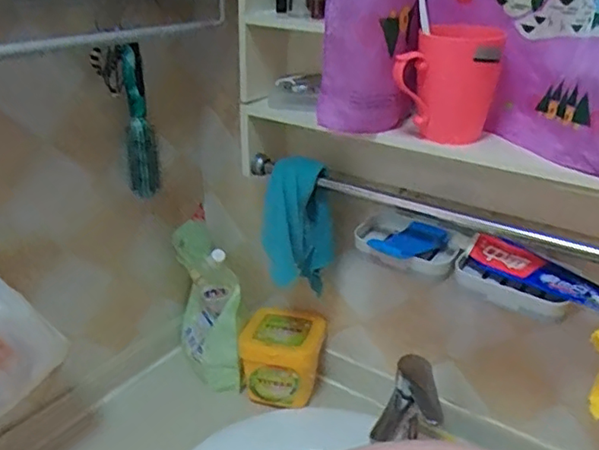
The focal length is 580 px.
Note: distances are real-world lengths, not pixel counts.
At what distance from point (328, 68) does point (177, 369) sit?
599 mm

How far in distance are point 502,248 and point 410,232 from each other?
4.55 inches

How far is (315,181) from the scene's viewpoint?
0.723 m

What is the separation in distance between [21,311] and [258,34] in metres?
0.427

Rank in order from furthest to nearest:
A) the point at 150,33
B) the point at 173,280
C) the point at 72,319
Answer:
the point at 173,280 → the point at 72,319 → the point at 150,33

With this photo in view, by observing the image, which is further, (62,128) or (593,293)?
(62,128)

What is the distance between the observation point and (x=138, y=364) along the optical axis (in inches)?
37.38

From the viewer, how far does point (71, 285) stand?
82.9 centimetres

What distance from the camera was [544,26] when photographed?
582 mm

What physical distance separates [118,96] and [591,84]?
0.526 meters

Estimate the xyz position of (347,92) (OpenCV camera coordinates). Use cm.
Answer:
(5.1, -14.3, 61.9)

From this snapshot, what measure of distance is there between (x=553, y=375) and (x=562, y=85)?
382 millimetres

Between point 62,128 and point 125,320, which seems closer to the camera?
point 62,128

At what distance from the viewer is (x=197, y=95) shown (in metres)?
0.807

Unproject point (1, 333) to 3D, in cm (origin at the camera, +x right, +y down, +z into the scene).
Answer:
(-32.4, 11.8, 62.6)

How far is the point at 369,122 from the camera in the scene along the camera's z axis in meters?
0.643

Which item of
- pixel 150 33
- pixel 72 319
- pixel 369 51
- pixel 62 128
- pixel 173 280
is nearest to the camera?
pixel 369 51

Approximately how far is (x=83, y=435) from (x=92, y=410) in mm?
37

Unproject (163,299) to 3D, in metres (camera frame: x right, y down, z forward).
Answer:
(-0.230, 0.126, 0.976)

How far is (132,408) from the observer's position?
3.014ft

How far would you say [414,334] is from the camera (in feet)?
2.853

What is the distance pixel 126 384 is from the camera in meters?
0.923
